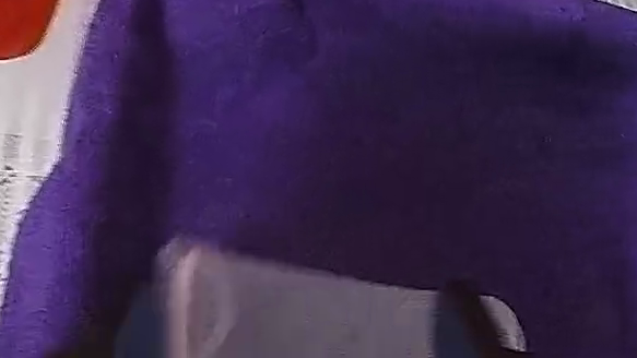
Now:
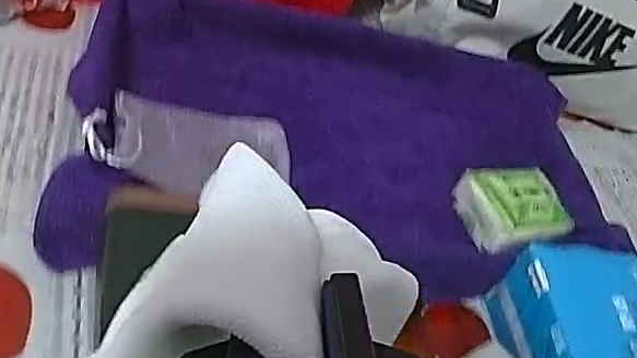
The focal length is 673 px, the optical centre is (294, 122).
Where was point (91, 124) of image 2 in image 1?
out of view
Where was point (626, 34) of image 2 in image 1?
out of view
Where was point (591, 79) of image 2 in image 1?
out of view
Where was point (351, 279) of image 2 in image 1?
moved
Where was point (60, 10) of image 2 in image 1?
out of view
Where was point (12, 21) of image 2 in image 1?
out of view
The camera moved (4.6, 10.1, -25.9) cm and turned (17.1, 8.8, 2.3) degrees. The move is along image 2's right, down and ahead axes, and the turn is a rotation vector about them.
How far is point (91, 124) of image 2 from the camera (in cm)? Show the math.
In image 1: out of view, so can't triangulate
Depth: about 32.1 cm
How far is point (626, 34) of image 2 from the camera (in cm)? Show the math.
In image 1: out of view, so can't triangulate
Depth: about 53.1 cm
